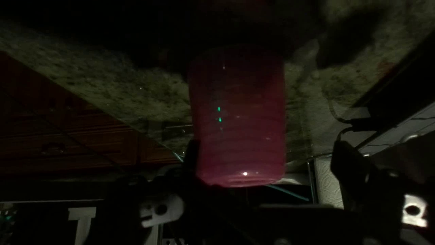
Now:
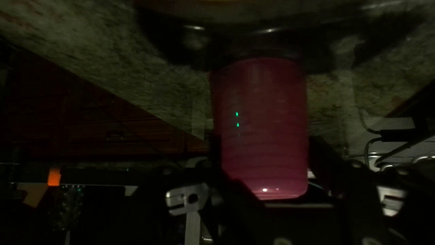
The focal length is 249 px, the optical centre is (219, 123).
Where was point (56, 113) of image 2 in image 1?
out of view
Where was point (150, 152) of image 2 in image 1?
[96, 166]
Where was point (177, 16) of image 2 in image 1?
out of view
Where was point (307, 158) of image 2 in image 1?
moved
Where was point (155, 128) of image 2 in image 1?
[103, 139]
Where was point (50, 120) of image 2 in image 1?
out of view
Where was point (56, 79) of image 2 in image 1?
out of view
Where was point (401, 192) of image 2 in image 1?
on the gripper
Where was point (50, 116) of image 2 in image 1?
out of view
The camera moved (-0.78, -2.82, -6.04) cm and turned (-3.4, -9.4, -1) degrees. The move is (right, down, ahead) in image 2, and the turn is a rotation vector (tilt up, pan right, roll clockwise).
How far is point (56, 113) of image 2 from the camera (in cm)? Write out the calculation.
In image 1: out of view, so can't triangulate
Depth by eye ≈ 132.2 cm
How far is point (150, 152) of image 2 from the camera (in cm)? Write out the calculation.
In image 1: (96, 166)
Lens distortion: small
Corrected for the turn = (96, 166) rotated by (3.4, 9.4, 1) degrees = (144, 147)
Disparity in x = 144 - 150 = -6 px, too small to triangulate
Depth by eye ≈ 106.3 cm
